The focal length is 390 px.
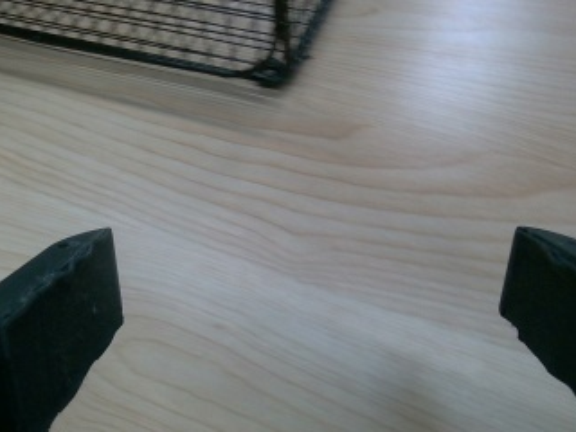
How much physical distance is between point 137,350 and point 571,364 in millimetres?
122

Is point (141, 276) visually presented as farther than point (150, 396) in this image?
Yes

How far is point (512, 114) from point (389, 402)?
0.468 feet

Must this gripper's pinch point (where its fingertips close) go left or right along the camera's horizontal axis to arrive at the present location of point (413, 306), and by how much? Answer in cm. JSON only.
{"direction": "right", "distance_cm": 3.9}

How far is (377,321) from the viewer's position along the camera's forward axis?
0.449 feet

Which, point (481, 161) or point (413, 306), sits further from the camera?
point (481, 161)

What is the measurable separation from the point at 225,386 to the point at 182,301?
3.4cm

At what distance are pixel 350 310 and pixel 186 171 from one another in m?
0.093

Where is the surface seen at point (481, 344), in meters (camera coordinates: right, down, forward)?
(0.064, 0.043, 0.132)

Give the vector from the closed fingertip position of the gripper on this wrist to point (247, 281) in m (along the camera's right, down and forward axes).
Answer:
(-0.021, 0.018, 0.033)

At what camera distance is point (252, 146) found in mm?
181

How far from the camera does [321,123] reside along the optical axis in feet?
0.614

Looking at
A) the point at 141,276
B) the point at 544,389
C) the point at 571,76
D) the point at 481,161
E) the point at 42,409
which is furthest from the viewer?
the point at 571,76

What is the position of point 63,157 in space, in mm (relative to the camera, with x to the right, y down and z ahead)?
(-106, -28, 182)

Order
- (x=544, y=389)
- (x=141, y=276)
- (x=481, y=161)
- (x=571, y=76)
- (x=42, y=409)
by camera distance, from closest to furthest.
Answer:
(x=42, y=409), (x=544, y=389), (x=141, y=276), (x=481, y=161), (x=571, y=76)

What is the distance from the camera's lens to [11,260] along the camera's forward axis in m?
0.154

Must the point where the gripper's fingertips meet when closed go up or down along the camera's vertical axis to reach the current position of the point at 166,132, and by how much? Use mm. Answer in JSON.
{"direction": "up", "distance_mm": 47}

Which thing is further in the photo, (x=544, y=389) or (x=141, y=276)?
(x=141, y=276)

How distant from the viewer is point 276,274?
147 mm

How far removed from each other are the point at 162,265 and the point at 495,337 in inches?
4.79

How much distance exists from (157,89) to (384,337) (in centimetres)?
16.5

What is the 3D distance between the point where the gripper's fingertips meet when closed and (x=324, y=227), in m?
0.046

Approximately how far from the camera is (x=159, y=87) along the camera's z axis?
0.205 metres

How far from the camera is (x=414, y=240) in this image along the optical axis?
0.153 metres

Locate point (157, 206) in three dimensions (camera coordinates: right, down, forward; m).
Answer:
(-0.056, -0.004, 0.165)

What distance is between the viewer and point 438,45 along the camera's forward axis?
214mm

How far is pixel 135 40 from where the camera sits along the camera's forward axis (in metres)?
0.224
